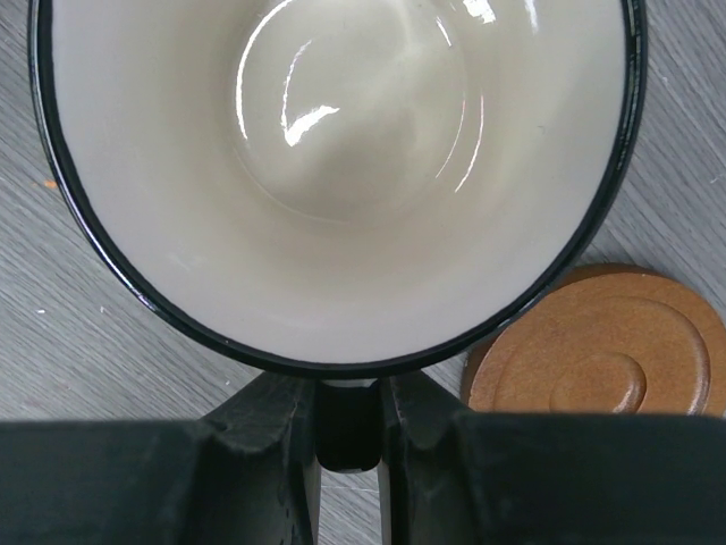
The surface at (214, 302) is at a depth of 0.087 metres.
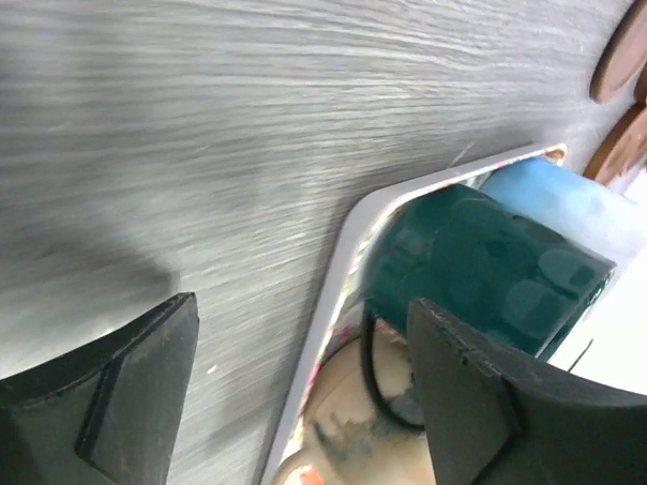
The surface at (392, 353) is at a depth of 0.229 metres.
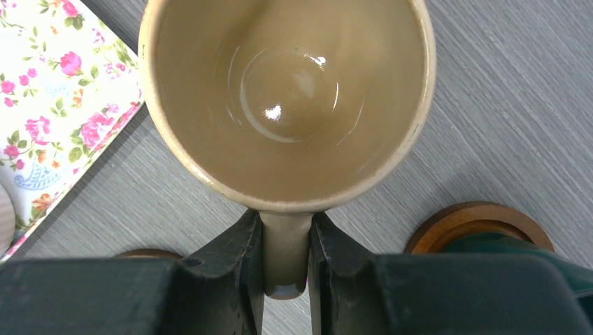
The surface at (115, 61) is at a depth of 0.197 metres.
